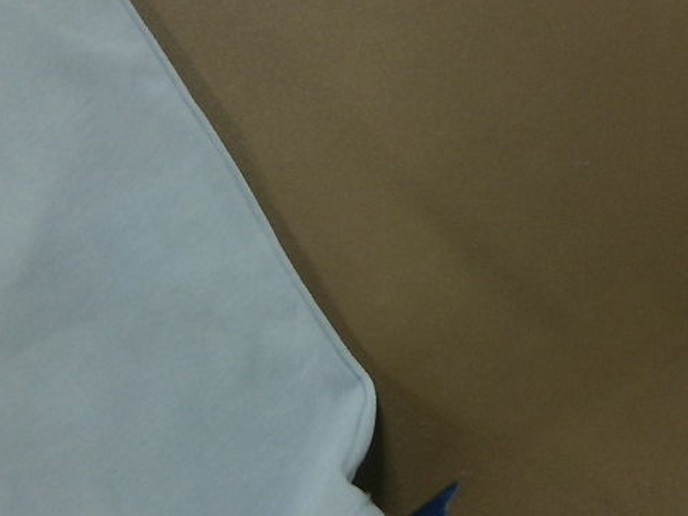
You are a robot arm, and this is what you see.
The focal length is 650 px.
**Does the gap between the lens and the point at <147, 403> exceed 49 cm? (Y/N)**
N

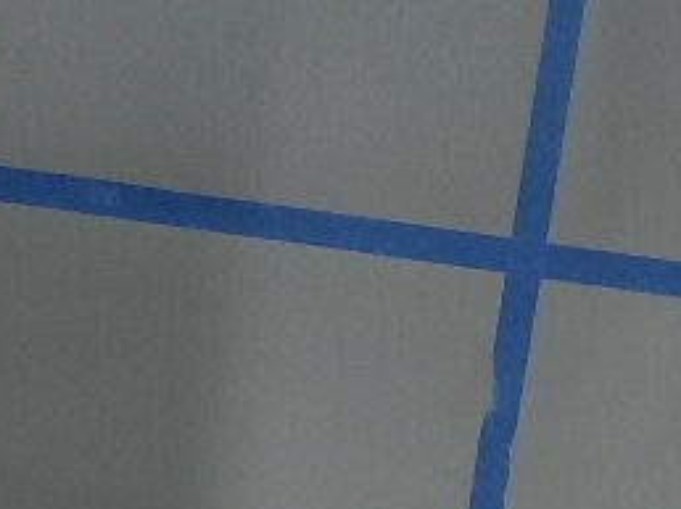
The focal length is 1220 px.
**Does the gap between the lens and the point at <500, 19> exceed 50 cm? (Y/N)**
N

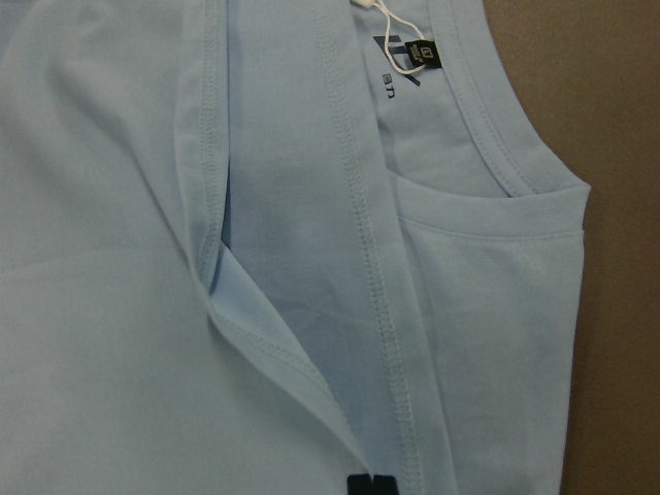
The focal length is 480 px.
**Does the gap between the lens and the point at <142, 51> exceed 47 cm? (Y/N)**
N

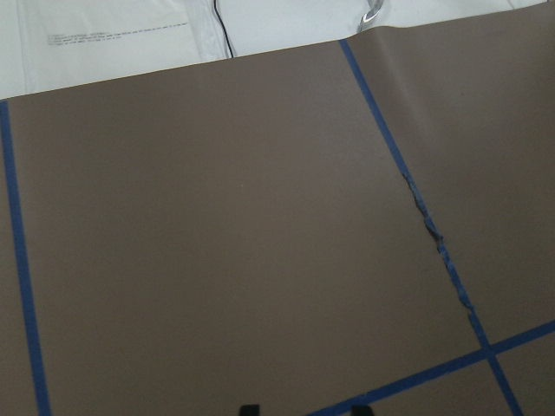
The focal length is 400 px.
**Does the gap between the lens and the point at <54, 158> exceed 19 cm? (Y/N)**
Y

